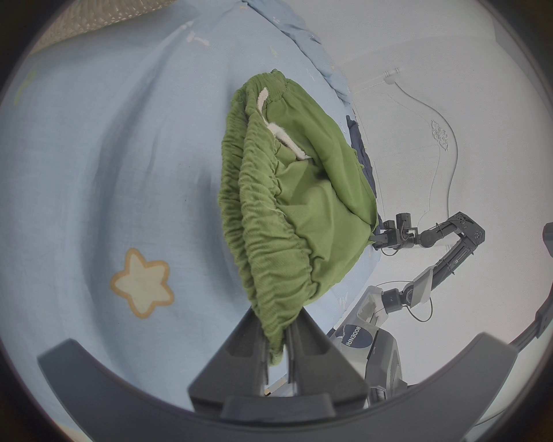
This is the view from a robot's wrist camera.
Need depth of the point at 338,336 from the camera. (in m) Reply in plain English.
Approximately 0.231 m.
What's the depth of the point at 193,123 in this frame? (in m) Reply in plain English.
Looks like 0.094 m.
What's the additional depth of the point at 174,143 compared with the point at 151,310? (in m) Reply in plain English.
Estimated 0.022 m.
Let me check the distance from the point at 168,331 to the point at 174,143. (in m) Reply in plain English.
roughly 0.122 m
Pick the farther one: the point at 206,325 or the point at 382,135. Reply in plain English.
It would be the point at 382,135.
what depth is the point at 168,331 at
(in m) Reply in plain English.
Depth: 0.065 m.
From the point at 338,336, how far is the point at 206,325? (in m) Reply in plain English.
0.271 m
